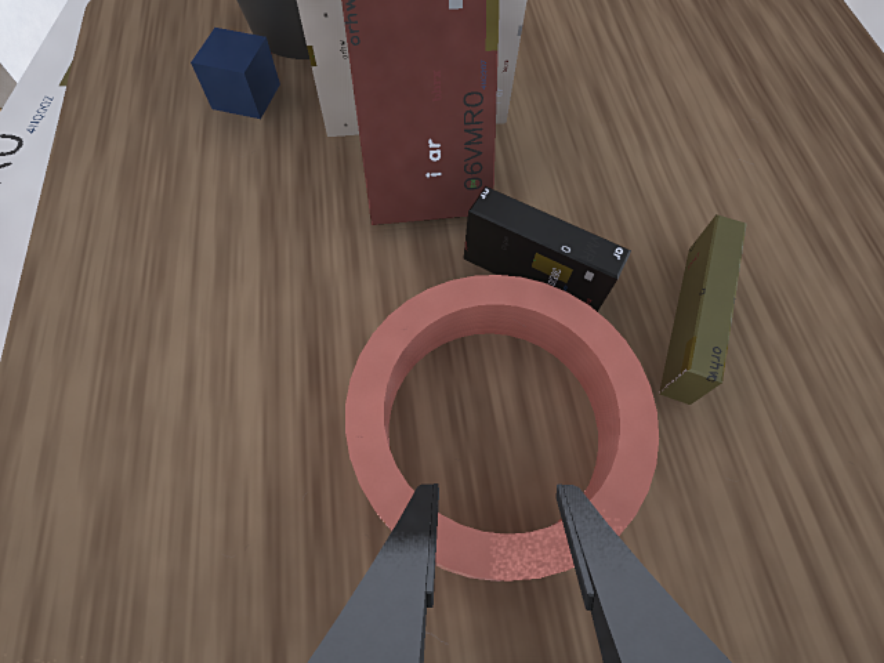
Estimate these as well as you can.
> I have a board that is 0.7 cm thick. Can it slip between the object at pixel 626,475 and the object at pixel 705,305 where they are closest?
Yes.
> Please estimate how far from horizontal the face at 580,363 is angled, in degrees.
90
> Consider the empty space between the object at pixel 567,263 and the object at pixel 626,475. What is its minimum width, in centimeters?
0.8
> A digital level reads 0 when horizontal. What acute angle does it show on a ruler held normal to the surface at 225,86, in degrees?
0
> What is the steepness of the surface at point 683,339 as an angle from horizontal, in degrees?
90
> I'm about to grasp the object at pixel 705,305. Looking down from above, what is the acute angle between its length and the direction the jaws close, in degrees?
70
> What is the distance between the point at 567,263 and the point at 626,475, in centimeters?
7.5
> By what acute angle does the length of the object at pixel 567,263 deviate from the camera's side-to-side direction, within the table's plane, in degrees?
29
